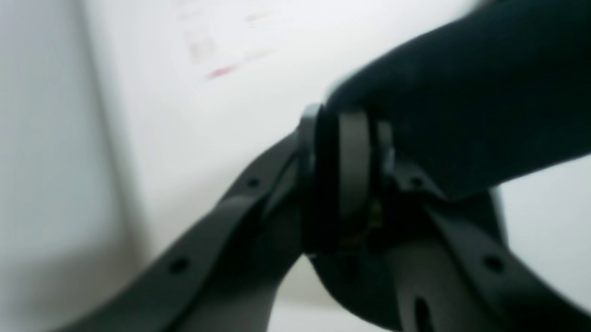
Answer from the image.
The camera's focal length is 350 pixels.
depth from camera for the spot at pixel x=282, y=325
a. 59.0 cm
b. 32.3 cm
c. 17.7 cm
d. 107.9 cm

b.

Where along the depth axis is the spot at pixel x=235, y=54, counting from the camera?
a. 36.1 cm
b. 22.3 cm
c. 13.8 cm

a.

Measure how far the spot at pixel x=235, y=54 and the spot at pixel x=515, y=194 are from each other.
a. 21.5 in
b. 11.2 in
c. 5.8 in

b.

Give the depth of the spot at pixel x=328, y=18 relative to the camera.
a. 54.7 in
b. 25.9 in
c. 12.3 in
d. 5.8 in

c.

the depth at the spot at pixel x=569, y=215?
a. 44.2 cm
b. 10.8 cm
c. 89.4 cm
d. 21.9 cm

d.

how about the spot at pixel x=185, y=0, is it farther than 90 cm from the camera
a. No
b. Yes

a.

